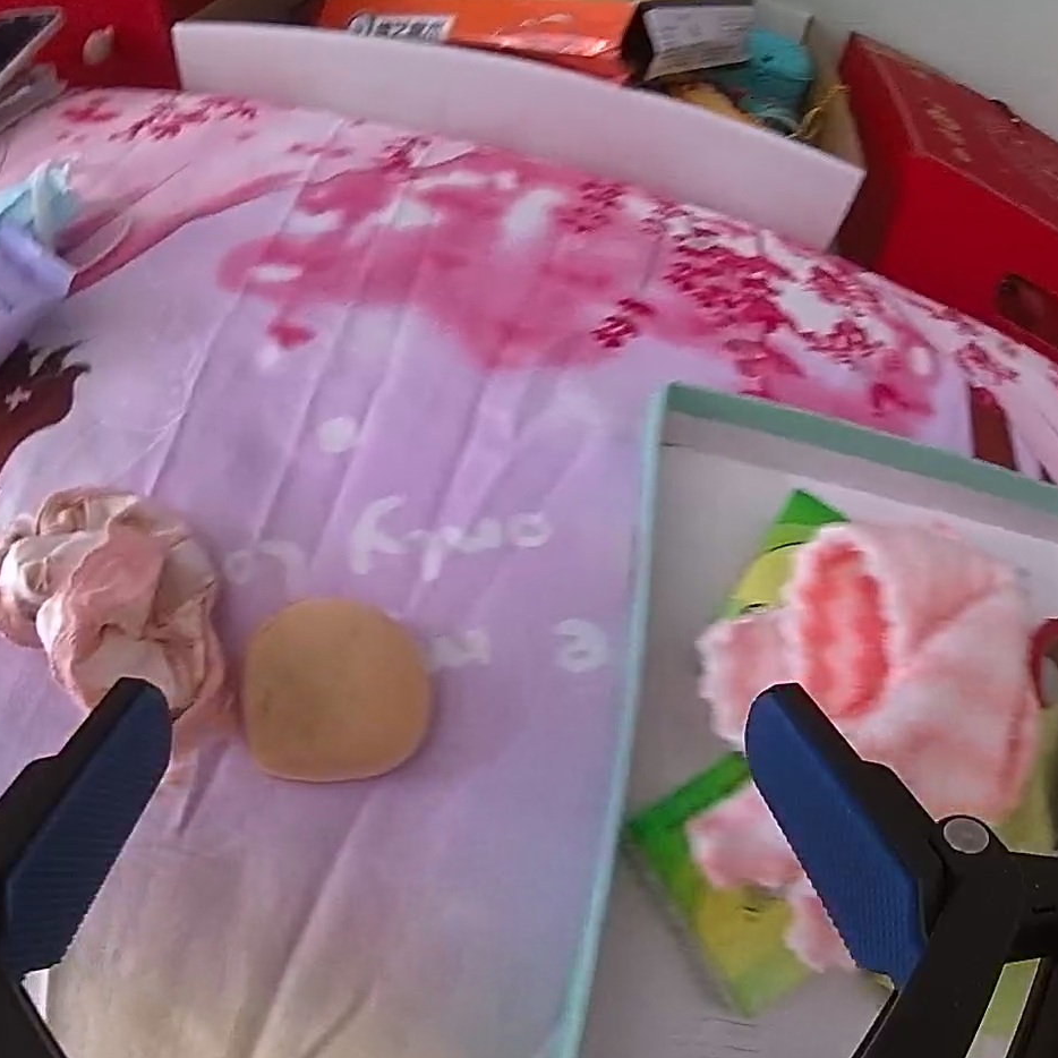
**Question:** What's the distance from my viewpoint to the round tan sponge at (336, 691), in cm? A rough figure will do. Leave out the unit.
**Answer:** 17

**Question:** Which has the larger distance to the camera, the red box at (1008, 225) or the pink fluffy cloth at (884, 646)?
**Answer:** red box

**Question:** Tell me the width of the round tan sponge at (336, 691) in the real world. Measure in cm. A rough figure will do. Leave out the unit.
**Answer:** 5

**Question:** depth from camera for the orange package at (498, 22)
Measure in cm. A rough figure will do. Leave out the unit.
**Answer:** 32

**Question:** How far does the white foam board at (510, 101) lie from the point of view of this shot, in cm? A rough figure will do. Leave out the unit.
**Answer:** 33

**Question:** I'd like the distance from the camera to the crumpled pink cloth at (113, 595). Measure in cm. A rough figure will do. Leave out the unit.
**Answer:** 15

